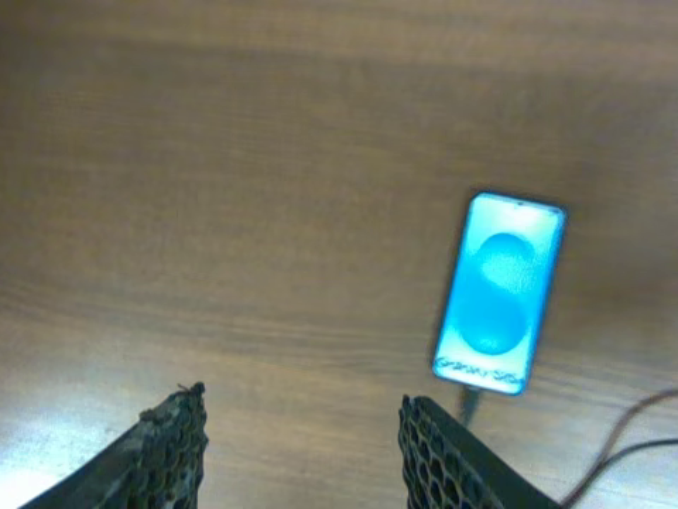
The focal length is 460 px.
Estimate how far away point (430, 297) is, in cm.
39.2
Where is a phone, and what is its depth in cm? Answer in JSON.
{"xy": [513, 225], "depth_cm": 37.7}
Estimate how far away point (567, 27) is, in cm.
38.7
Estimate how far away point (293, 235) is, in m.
0.406
